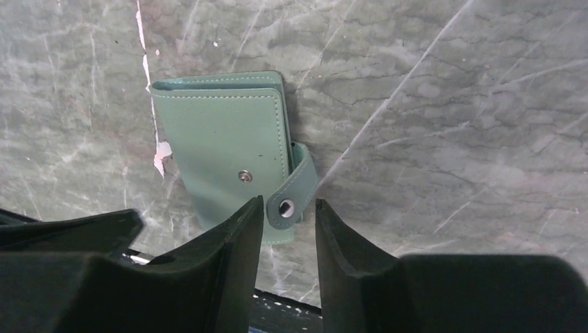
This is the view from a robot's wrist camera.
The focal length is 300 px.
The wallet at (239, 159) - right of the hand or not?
No.

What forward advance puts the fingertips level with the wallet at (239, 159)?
0.032 m.

